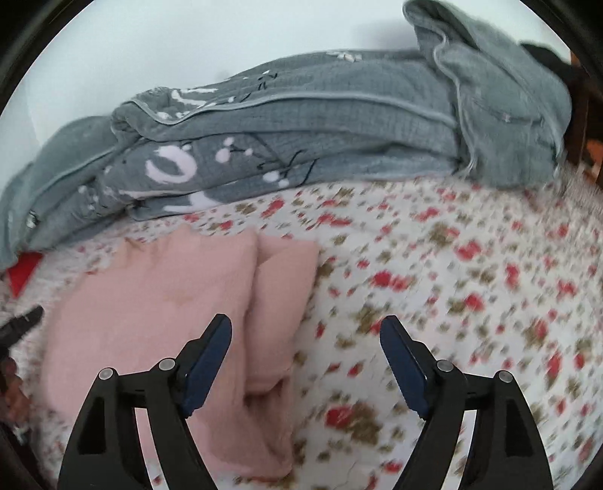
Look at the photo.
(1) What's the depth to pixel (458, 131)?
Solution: It's 0.251 m away.
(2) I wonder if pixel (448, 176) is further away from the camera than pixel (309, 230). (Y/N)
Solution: Y
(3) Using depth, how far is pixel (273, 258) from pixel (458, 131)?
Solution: Estimated: 0.317 m.
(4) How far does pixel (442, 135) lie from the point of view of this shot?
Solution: I'd say 0.262 m.
